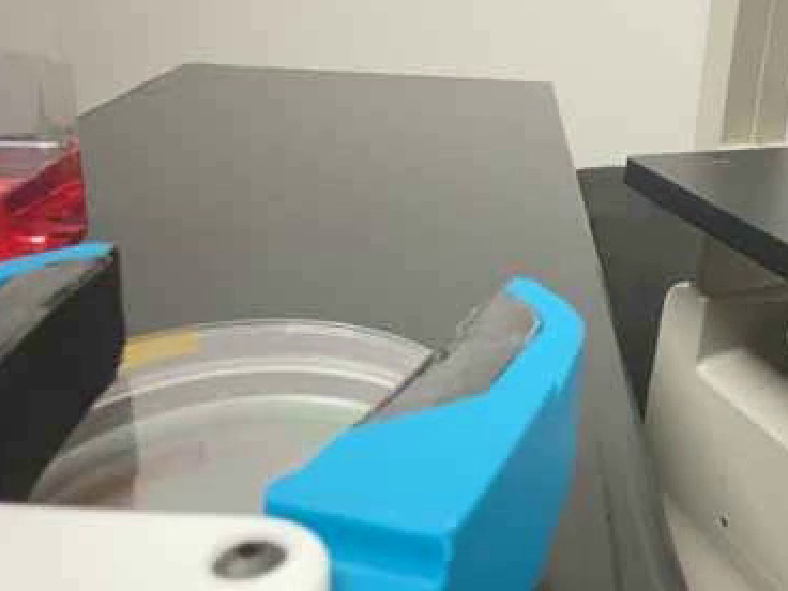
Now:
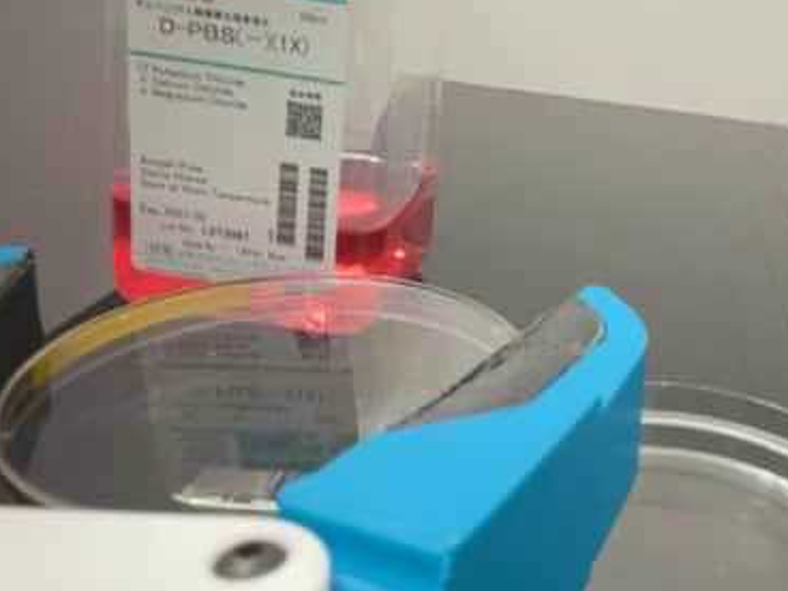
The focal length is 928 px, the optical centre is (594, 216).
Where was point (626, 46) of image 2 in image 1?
[413, 13]
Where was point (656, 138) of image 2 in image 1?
[404, 101]
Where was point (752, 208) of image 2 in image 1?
[479, 162]
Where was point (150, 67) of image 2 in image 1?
out of view
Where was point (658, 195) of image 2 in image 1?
[383, 157]
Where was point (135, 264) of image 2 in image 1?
out of view
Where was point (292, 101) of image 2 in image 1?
out of view
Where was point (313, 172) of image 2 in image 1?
out of view
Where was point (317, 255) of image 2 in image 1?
out of view
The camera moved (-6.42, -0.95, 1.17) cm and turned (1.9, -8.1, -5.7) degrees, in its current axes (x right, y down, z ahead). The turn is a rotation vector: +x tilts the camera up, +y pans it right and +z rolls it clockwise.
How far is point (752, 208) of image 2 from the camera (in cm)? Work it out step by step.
Match in image 1: (479, 162)
Lens distortion: small
Corrected for the turn = (479, 162) rotated by (-1.9, 8.1, 5.7) degrees = (615, 189)
Disparity in x = 615 - 752 = -137 px
Pixels from centre = 615 - 594 = 21 px
Depth = (focal length · move right - pixels from centre · move ahead) / disparity = (928 · (-6.42) - 21 · 1.17) / (-137) = (-5957.76 - 24.57) / (-137) = -5982.33 / (-137) = 43.7 cm
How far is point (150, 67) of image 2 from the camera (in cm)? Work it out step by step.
Match in image 1: out of view, so can't triangulate
Estimated depth ≈ 23.6 cm
